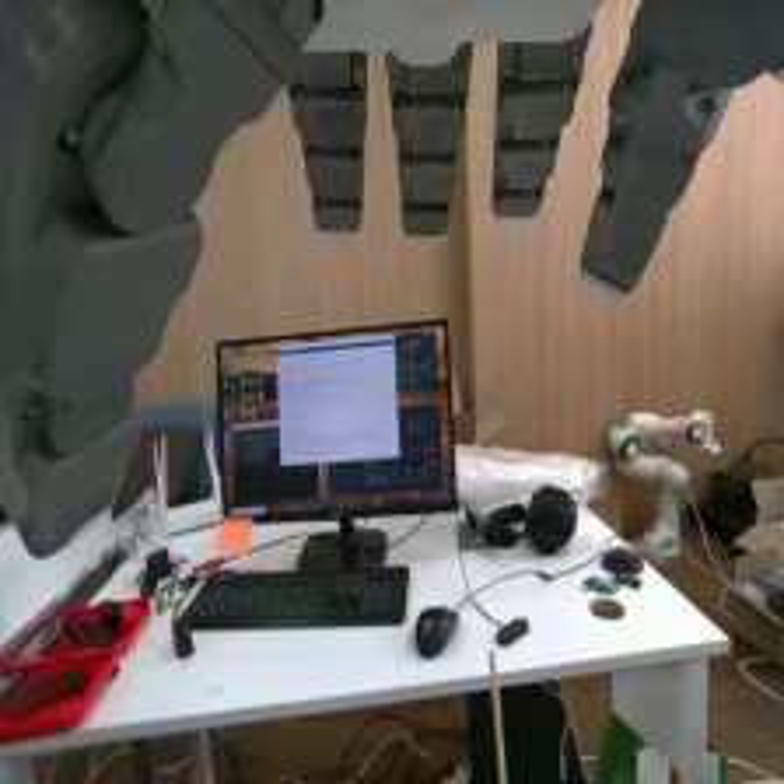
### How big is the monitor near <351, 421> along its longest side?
Approximately 50.9cm.

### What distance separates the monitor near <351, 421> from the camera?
Approximately 105.4cm.

